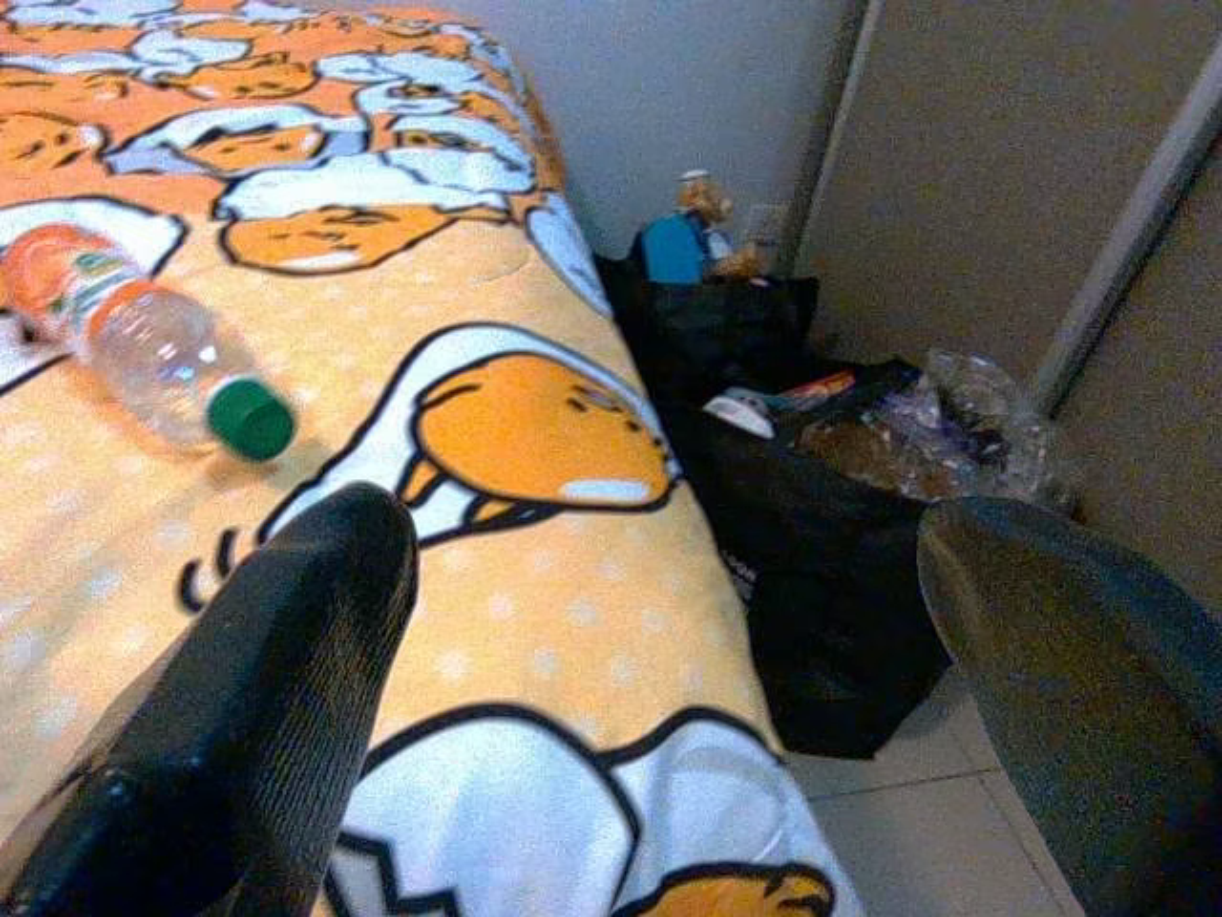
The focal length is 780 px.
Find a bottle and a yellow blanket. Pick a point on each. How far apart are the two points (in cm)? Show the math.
Bottle: at (155, 344), depth ≈ 31.0 cm
Yellow blanket: at (337, 176), depth ≈ 54.6 cm
Offset in the image plane ≈ 15.0 cm
Depth offset = 54.6 − 31.0 = 23.6 cm
Distance = √(offset in the image plane² + depth offset²) = √(15.0² + 23.6²) = 28.0 cm
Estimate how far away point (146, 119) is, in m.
0.615
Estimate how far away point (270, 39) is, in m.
0.865
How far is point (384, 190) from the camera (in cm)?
53.8
